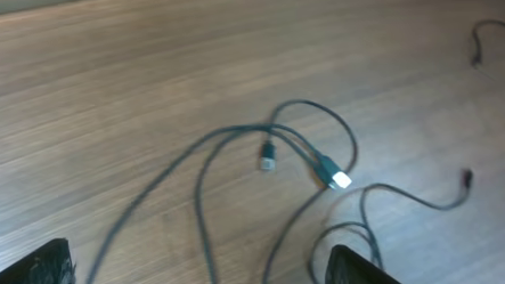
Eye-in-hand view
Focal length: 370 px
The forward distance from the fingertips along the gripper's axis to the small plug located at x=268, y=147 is 31 cm.
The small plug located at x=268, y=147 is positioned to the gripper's right.
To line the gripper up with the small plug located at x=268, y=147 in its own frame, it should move 7 cm to the right and 14 cm down.
